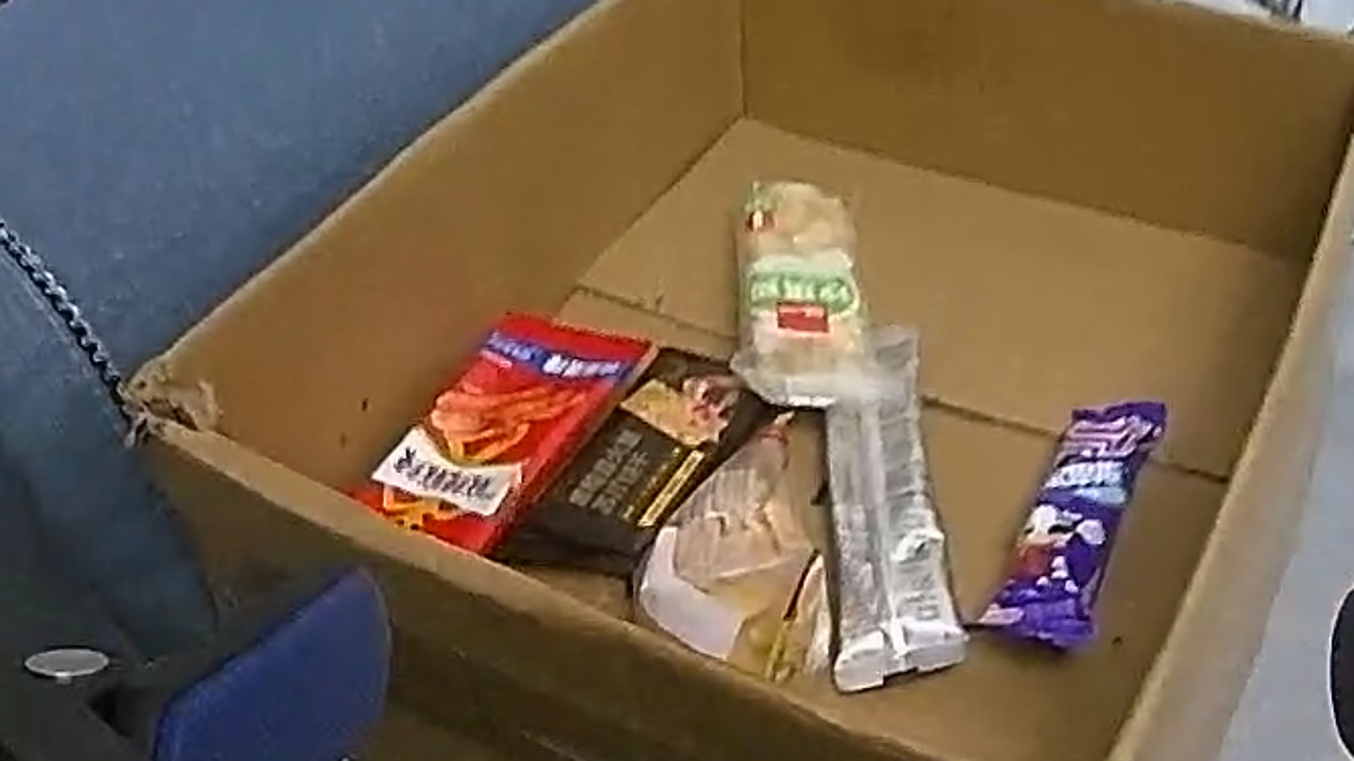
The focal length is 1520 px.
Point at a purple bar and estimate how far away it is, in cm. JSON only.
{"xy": [1080, 524], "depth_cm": 44.5}
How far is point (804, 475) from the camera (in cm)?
49.4
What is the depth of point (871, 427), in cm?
49.3
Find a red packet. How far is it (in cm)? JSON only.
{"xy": [502, 433], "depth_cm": 48.7}
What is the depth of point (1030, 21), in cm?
59.0
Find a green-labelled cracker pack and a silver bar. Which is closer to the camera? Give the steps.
Green-labelled cracker pack: at (800, 291), depth ≈ 51.9 cm
Silver bar: at (892, 534), depth ≈ 45.5 cm
Compare the depths: 45.5 < 51.9
Closer: silver bar
